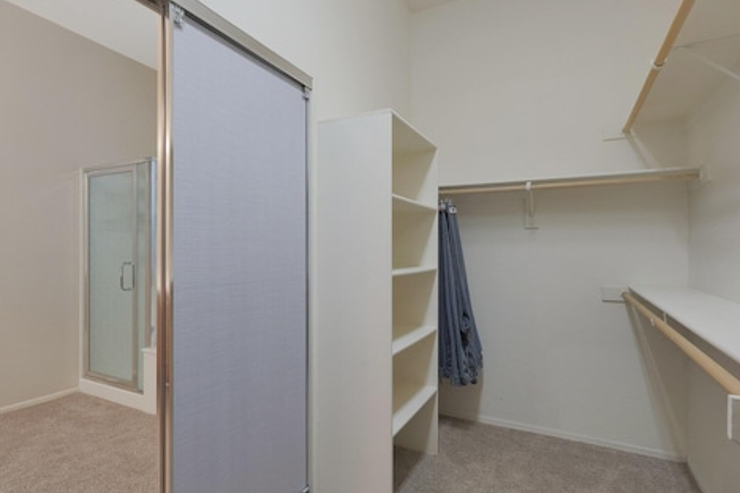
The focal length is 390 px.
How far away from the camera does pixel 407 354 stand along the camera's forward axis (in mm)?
2468

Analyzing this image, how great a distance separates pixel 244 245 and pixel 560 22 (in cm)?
253

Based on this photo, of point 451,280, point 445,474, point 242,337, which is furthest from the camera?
point 451,280

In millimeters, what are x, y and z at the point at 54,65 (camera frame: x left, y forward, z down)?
(2181, 2582, -1246)

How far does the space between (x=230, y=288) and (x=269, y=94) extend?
31.9 inches

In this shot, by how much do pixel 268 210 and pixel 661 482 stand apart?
2443mm

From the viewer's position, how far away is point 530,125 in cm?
267

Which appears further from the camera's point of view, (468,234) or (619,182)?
(468,234)

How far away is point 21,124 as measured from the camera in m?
2.60

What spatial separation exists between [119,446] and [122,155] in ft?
6.03

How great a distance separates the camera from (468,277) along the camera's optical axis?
2.83 meters

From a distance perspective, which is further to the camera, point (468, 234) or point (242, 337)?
point (468, 234)

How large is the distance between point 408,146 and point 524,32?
126 centimetres

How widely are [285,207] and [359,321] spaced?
61cm

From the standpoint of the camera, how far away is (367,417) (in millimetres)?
1734

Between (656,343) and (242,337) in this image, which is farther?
(656,343)

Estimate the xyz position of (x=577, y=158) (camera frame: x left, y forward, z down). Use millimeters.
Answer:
(-1316, 2556, -557)

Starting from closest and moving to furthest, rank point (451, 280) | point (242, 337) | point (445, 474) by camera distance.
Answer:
point (242, 337) < point (445, 474) < point (451, 280)

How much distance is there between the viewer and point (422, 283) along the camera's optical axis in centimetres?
241

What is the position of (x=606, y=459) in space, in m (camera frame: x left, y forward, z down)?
(-1.38, 2.33, 1.25)

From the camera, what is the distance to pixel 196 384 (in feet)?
4.04

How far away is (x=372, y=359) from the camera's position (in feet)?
5.66

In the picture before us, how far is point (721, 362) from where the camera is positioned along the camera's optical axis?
168cm
